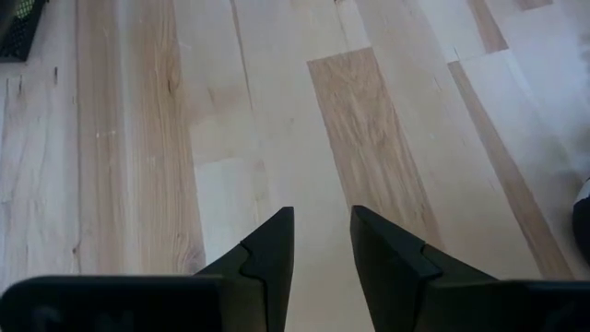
sensor-to-spot at pixel [569, 65] distance: 19.3 cm
distance between the spot at pixel [341, 243] and the spot at pixel [329, 122]: 7.6 cm
nearest to cam (the spot at pixel [341, 243]|the spot at pixel [351, 98]): The spot at pixel [341, 243]
the spot at pixel [261, 17] compared to the spot at pixel [350, 188], nearer: The spot at pixel [350, 188]
the spot at pixel [100, 173] z-depth: 19.4 cm
